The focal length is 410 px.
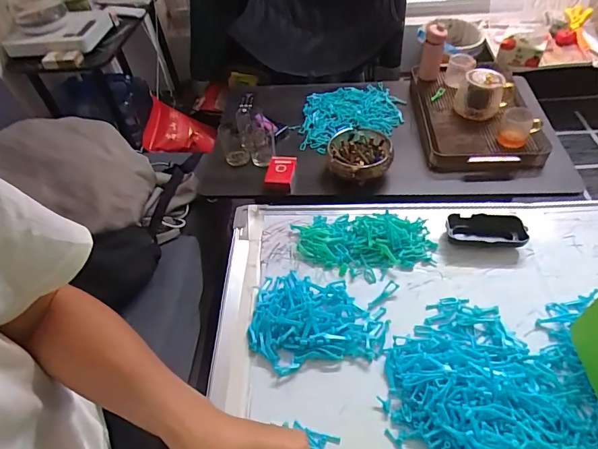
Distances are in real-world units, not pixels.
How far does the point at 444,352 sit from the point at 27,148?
93.2 centimetres

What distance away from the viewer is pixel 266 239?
62.9 centimetres

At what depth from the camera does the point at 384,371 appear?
1.574 feet

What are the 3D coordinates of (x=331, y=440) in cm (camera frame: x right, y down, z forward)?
(3.5, 22.9, 43.2)

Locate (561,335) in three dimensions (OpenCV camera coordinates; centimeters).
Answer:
(31.7, 13.4, 49.2)

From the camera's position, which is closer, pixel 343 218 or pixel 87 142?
pixel 343 218

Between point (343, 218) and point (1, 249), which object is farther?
point (343, 218)

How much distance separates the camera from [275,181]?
2.901 feet

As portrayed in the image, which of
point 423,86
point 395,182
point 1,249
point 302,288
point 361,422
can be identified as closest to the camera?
point 1,249

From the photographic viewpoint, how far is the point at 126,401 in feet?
1.183

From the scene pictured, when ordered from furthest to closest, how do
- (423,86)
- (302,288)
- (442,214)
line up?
1. (423,86)
2. (442,214)
3. (302,288)

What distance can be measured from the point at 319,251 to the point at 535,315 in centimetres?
29.0

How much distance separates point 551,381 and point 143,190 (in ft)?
2.629

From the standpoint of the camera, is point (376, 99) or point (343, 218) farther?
point (376, 99)

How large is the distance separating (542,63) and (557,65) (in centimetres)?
6.9

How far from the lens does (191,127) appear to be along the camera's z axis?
154.2cm

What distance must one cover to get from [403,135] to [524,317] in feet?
1.884

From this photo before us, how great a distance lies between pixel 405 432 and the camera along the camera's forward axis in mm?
433

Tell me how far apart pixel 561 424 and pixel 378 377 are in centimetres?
18.7

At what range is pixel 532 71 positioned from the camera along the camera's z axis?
1438mm

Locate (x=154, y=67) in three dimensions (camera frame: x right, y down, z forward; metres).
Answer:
(-0.661, -0.716, 1.863)

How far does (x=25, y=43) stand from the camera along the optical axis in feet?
4.014

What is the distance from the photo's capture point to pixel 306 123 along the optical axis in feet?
3.437
